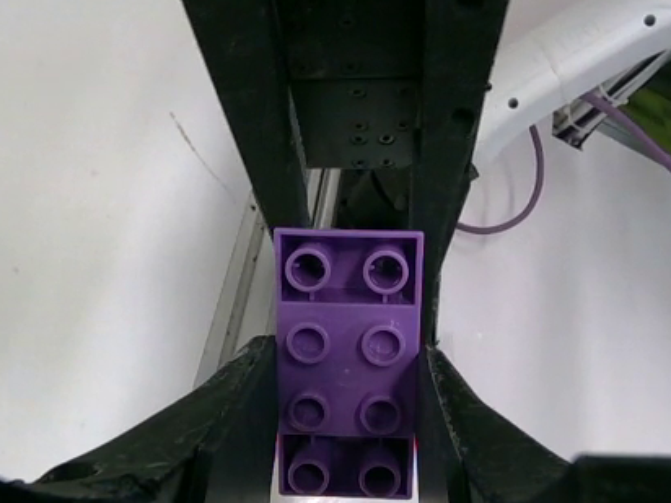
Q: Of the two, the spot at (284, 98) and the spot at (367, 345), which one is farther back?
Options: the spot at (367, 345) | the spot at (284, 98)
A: the spot at (284, 98)
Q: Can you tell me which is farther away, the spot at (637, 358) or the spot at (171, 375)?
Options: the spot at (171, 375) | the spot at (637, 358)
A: the spot at (637, 358)
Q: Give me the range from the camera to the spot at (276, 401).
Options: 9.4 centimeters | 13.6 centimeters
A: 13.6 centimeters
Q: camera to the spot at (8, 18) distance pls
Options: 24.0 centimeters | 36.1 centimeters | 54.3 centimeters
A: 54.3 centimeters
